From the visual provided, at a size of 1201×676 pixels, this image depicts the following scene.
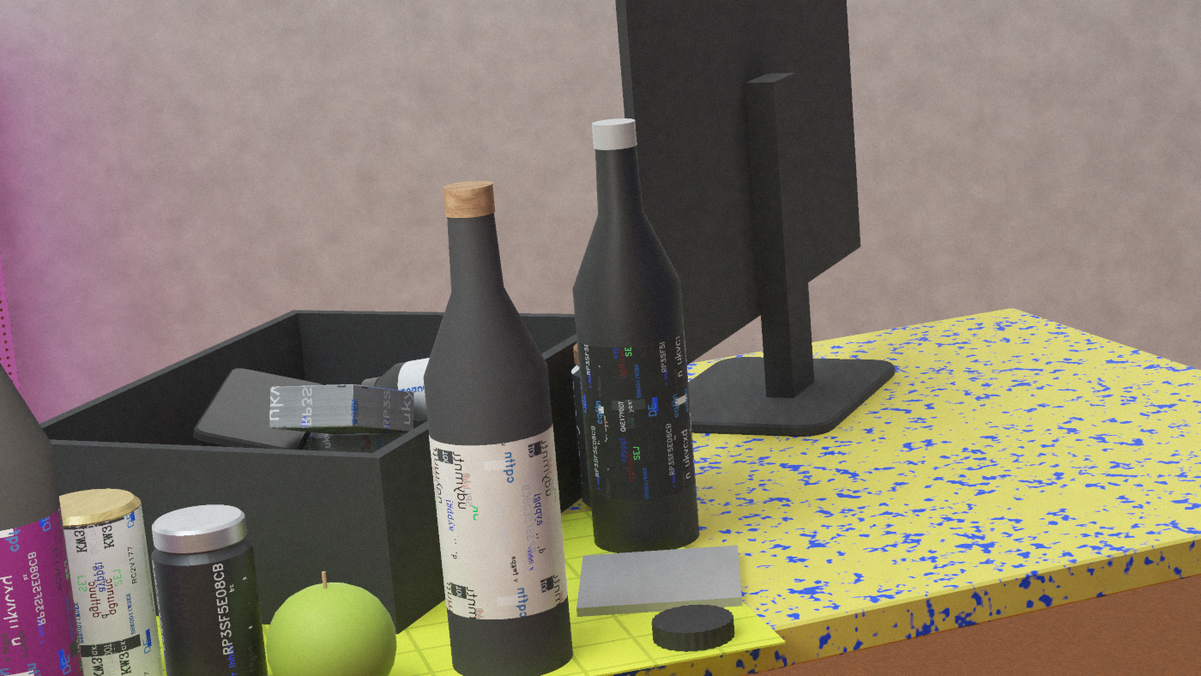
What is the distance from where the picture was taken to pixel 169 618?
1418 mm

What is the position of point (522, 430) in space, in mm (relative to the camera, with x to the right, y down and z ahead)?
(-47, 55, 1416)

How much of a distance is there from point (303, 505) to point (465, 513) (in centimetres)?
16.6

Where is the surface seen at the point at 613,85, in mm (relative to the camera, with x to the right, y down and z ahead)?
(26, -500, 4677)

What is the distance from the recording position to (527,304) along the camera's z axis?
15.754 feet

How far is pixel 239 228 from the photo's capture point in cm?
483.3

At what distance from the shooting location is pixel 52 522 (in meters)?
1.34

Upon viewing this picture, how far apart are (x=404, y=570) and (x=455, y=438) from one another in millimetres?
167

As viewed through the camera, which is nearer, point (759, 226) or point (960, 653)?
point (759, 226)

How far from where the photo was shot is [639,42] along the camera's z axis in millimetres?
1759

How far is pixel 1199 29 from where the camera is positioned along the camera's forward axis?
4525 millimetres

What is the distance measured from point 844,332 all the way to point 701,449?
2855 millimetres

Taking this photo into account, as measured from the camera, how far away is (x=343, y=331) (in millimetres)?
1964

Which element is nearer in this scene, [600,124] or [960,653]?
[600,124]

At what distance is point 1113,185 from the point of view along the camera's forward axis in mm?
4613

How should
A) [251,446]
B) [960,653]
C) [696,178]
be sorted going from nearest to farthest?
1. [251,446]
2. [696,178]
3. [960,653]

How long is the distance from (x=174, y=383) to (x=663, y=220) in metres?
0.40
